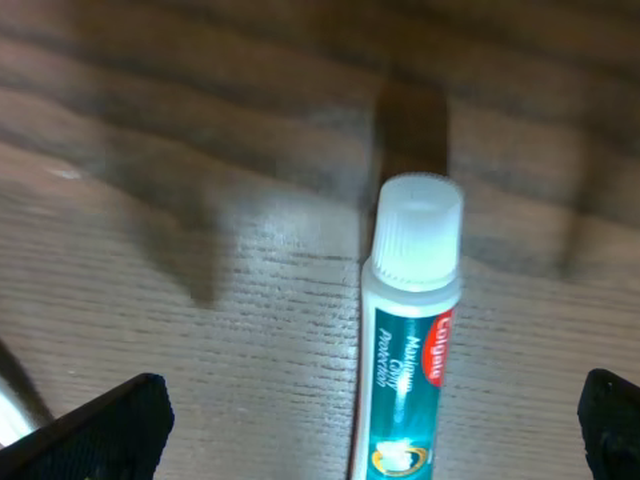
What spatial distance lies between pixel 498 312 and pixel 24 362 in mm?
134

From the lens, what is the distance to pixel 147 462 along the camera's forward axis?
0.299 ft

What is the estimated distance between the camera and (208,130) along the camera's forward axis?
0.094 m

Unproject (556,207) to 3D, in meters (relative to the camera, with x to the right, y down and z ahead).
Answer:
(0.055, -0.008, 0.096)

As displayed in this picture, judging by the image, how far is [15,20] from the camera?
8.7 centimetres

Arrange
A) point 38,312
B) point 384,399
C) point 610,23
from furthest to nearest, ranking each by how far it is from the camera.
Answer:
1. point 38,312
2. point 384,399
3. point 610,23

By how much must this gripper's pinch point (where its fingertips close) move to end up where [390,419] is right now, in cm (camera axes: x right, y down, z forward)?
(0.8, 1.0, 1.0)

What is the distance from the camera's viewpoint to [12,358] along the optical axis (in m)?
0.132

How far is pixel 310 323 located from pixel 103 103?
70mm

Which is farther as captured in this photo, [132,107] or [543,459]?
[543,459]

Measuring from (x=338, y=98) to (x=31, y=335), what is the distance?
107 mm

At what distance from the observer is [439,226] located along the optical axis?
3.11 inches

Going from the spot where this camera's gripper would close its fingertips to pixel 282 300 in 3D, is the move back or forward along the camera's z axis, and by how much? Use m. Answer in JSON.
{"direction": "forward", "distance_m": 0.020}

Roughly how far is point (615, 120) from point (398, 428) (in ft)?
0.285

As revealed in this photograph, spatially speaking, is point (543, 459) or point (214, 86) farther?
point (543, 459)

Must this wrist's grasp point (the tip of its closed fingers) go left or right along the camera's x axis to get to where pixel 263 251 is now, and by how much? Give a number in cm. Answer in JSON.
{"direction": "left", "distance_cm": 2.3}

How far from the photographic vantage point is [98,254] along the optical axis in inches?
4.41

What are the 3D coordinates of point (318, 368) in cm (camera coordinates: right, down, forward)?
(0.0, 3.7, 12.6)

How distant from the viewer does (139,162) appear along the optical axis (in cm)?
9.9

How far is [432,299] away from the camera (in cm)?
8.4

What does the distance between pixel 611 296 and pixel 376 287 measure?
0.068 meters

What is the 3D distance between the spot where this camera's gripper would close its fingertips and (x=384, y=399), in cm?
1.0

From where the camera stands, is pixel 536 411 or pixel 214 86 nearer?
pixel 214 86

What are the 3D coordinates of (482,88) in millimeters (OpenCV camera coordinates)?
(33, -31, 85)

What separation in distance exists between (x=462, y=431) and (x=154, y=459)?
92mm

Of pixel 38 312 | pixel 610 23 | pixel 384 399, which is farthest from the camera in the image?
pixel 38 312

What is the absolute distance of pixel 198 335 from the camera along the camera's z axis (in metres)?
0.123
